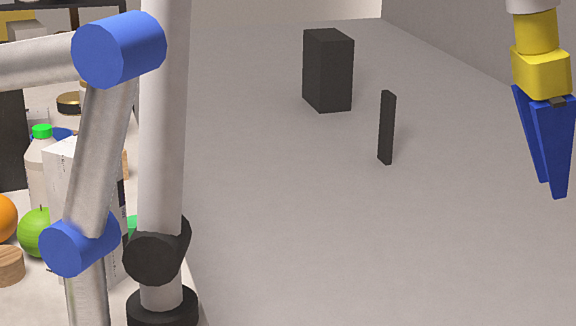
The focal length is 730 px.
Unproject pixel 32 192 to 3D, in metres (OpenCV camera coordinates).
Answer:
(-0.410, 0.047, 1.164)

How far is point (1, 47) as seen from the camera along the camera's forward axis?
70.1cm

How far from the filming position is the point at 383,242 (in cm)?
268.7

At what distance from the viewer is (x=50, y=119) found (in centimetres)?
161.6

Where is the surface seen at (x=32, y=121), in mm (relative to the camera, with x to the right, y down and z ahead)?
(-536, -86, 1525)

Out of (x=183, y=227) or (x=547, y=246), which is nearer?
(x=183, y=227)

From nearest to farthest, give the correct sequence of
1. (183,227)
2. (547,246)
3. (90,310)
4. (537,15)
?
(537,15) < (90,310) < (183,227) < (547,246)

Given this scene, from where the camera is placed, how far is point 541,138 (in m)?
0.760

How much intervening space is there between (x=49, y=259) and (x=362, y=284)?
1758 millimetres

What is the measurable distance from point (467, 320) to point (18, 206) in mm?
1499

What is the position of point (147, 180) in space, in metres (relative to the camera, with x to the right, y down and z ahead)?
(-0.160, 0.020, 0.829)

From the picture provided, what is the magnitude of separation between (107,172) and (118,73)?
0.125 meters

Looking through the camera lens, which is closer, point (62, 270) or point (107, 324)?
point (62, 270)

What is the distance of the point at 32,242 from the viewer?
3.417ft

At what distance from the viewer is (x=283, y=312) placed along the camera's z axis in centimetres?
227.7

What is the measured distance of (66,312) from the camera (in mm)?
955

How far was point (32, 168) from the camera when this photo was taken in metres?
1.143

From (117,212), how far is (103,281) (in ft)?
0.639

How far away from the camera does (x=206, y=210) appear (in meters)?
2.905

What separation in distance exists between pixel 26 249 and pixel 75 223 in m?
0.352

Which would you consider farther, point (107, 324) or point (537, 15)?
point (107, 324)

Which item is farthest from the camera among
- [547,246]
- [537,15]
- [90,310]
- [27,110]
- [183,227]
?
[547,246]

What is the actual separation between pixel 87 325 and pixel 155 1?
0.361 meters
